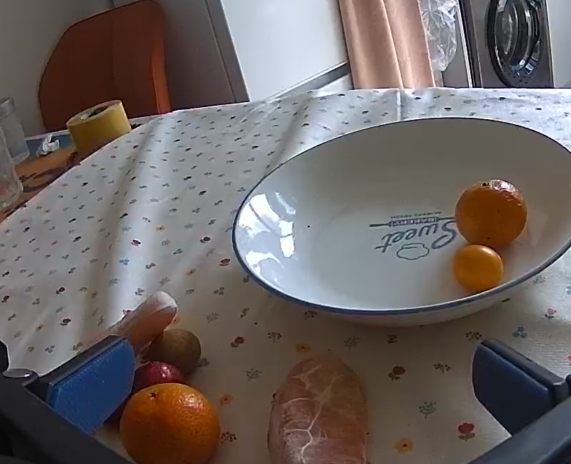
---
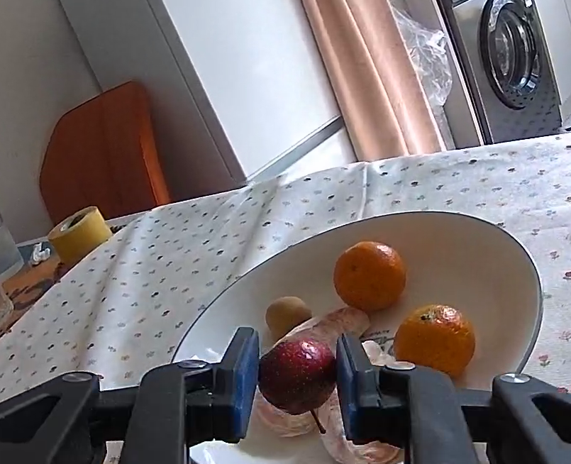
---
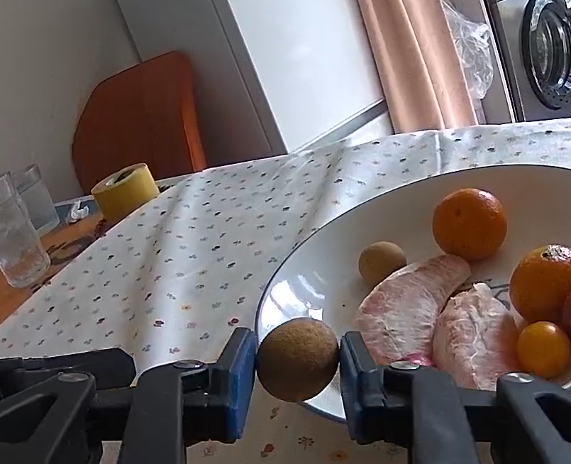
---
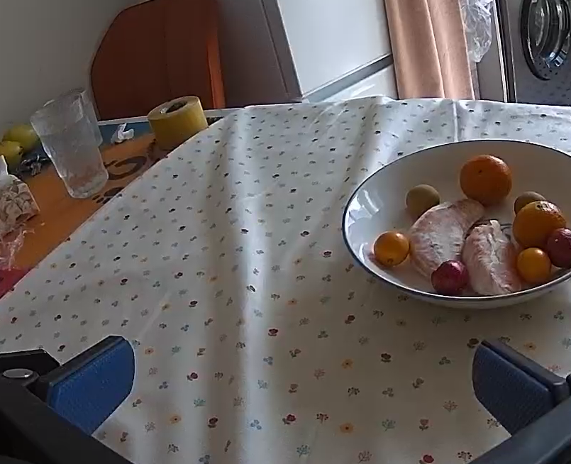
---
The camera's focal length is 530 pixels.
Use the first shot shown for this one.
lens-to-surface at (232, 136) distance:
561 millimeters
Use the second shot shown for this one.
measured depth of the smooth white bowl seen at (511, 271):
253 millimeters
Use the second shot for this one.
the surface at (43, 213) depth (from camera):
1390 millimeters
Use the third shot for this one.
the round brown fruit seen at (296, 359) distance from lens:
122 millimeters
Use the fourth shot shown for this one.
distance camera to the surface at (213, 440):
307 millimeters
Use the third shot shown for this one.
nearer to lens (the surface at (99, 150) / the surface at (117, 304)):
The surface at (117, 304)
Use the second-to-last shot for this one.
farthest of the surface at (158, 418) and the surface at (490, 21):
The surface at (490, 21)
